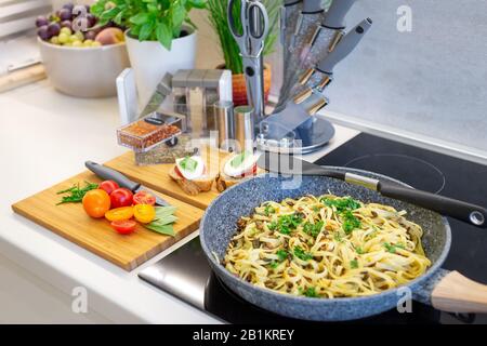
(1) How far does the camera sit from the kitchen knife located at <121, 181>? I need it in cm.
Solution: 148.6 cm
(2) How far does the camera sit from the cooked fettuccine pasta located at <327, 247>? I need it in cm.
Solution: 130.0 cm
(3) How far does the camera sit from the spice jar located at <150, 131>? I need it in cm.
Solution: 156.6 cm
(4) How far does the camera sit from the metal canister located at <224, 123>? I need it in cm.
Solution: 159.7 cm
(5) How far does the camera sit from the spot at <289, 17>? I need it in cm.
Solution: 156.7 cm
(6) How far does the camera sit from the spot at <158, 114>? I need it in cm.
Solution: 162.3 cm
